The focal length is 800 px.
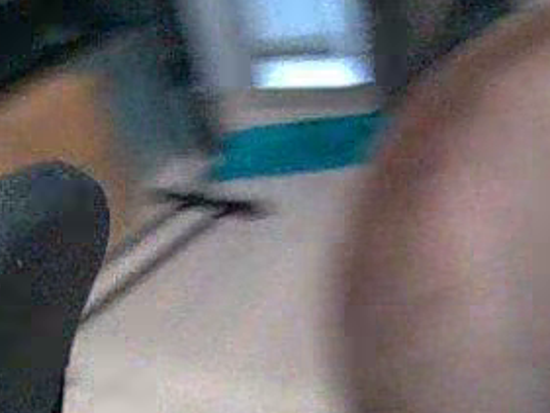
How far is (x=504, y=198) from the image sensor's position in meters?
0.58

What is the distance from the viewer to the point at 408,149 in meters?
0.61

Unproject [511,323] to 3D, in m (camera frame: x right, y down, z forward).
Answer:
(0.168, 0.083, 0.568)

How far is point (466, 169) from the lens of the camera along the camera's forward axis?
58.6 cm

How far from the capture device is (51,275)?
8.4 centimetres

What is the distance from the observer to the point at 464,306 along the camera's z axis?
0.56m

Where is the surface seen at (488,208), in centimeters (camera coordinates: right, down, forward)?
(15.5, 0.1, 57.8)

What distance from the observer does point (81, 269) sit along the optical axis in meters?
0.10

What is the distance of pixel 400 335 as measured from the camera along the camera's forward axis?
539 millimetres

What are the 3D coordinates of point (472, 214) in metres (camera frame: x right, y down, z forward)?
(0.143, 0.005, 0.574)

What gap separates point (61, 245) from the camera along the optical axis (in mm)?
88

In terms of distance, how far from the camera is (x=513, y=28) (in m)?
0.67
